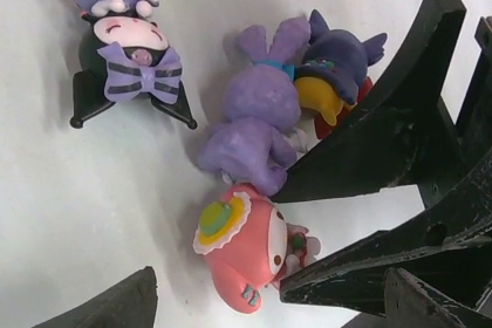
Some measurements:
the bow at column 127, row 81 depth estimate (centimetres) = 16
the small pink toy depth estimate (centimetres) = 19
the purple rabbit depth estimate (centimetres) = 19
the small pink toy_width (centimetres) = 4
